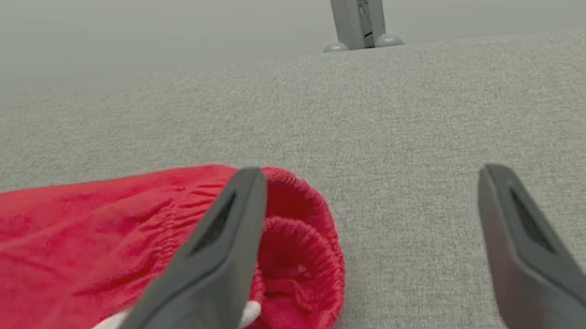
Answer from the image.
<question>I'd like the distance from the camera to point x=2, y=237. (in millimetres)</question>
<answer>231</answer>
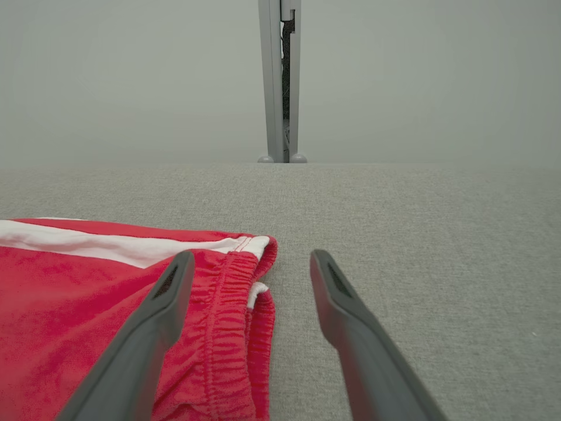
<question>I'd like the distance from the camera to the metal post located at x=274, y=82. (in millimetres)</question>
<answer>586</answer>
